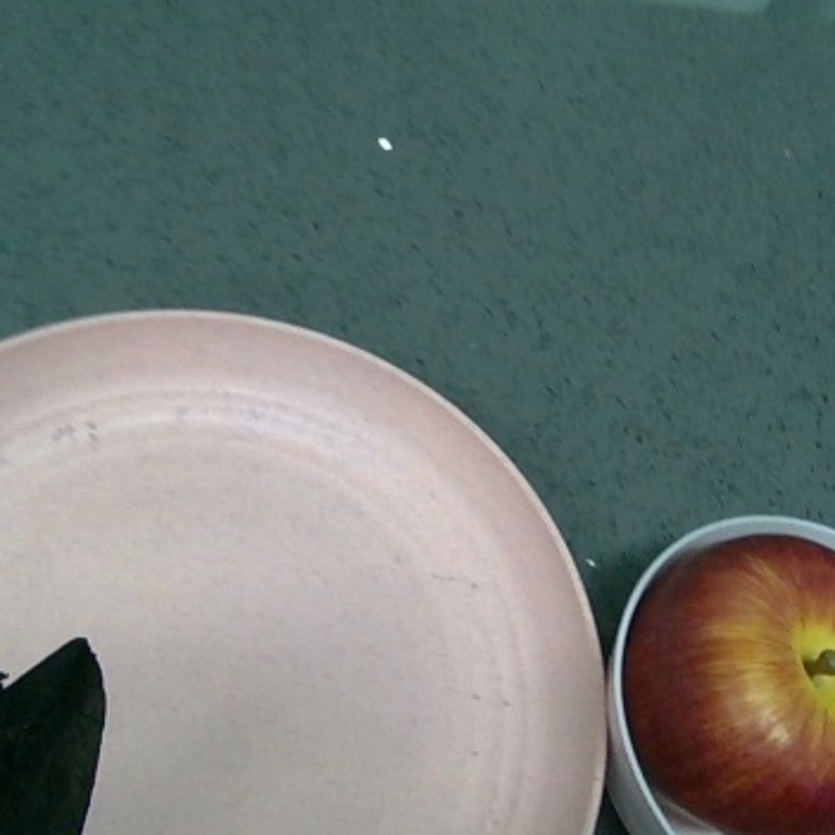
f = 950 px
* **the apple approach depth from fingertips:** 103 mm
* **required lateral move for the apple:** right
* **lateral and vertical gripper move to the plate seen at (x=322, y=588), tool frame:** 34 mm to the left, 98 mm down
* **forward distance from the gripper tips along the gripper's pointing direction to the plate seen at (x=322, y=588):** 157 mm
